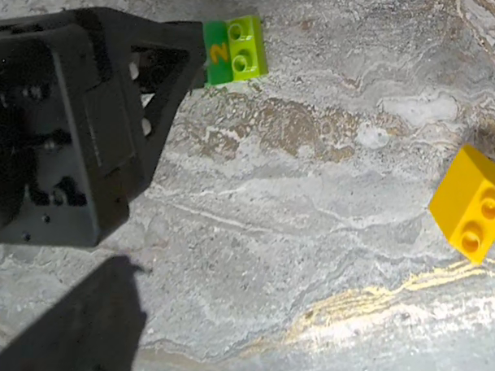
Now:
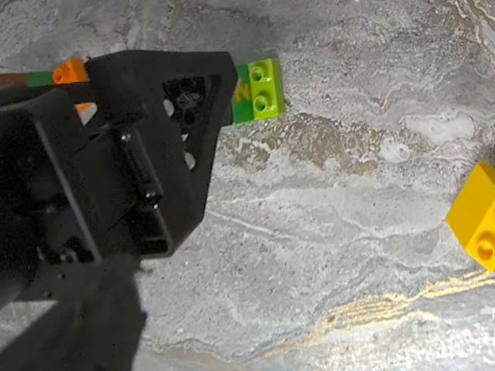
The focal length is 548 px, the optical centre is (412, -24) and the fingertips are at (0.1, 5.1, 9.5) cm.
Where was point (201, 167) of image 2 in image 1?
[156, 134]
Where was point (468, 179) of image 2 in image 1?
[451, 164]
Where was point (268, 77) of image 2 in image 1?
[248, 36]
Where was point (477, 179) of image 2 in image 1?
[461, 164]
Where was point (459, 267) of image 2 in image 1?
[444, 257]
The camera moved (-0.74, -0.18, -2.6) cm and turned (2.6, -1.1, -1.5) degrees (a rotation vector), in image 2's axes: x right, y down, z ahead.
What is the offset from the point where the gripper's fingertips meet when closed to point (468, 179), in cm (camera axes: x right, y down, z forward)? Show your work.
In image 1: (451, 164)
Lens distortion: small, but non-square pixels can throw off triangulation
Estimated depth ≈ 28.1 cm
Right of the camera ≈ 2.9 cm
Down from the camera ≈ 9.7 cm
From the fingertips = (right, down, depth) - fingertips = (2.9, 9.7, 28.1) - (0.1, 5.1, 9.5) = (2.8, 4.6, 18.6) cm
If I closed now, would that point be between the fingertips? no
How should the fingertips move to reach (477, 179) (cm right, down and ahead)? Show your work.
In image 1: (461, 164)
Lens distortion: small, but non-square pixels can throw off triangulation
Estimated depth ≈ 27.7 cm
Right of the camera ≈ 3.3 cm
Down from the camera ≈ 9.6 cm
From the fingertips = (right, down, depth) - fingertips = (3.3, 9.6, 27.7) - (0.1, 5.1, 9.5) = (3.2, 4.5, 18.2) cm
If I closed now, would that point be between the fingertips? no
